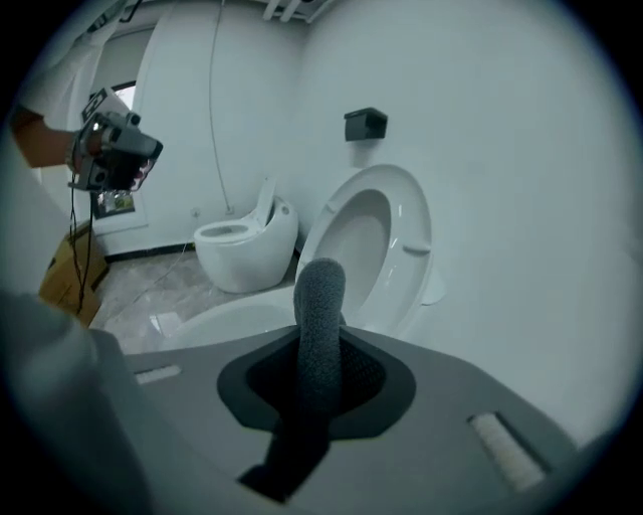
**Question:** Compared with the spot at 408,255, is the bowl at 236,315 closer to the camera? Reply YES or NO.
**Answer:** NO

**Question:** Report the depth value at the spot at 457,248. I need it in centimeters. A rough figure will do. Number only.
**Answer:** 41

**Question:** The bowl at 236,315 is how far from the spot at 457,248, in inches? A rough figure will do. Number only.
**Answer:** 30

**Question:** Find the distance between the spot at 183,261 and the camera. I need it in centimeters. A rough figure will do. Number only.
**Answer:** 112

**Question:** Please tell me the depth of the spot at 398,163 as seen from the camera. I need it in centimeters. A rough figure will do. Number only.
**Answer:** 53

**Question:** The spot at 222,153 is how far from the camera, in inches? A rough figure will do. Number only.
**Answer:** 42

